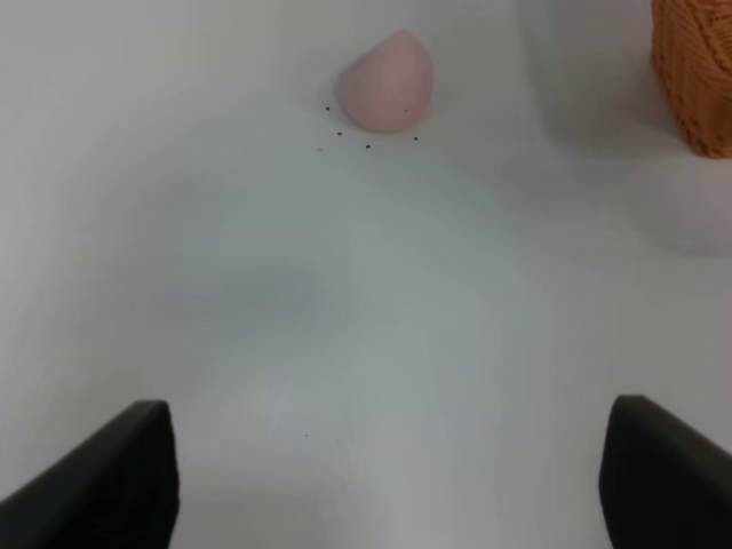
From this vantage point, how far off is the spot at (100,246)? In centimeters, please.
44.0 centimeters
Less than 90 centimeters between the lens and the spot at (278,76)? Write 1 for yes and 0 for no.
1
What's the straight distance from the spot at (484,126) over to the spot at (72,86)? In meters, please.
0.302 meters
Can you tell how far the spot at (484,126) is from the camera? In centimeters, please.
49.0 centimeters
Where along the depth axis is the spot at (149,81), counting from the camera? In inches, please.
20.4 inches
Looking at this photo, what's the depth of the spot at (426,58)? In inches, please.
20.2 inches
